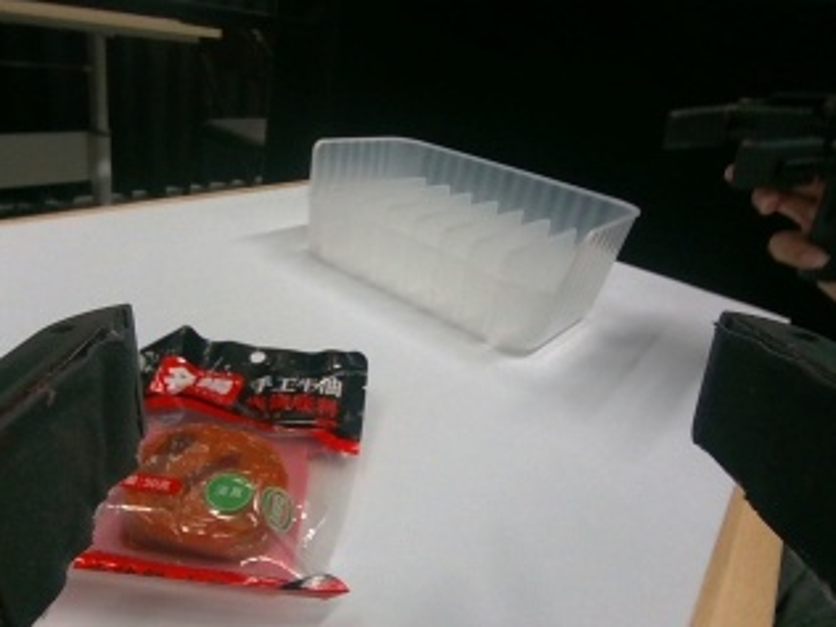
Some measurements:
Prompt: farther from camera: the packet or the container?
Response: the container

Prompt: Quick check: the container wider than 0.46 meters? Write 1 for yes and 0 for no.
Response: 0

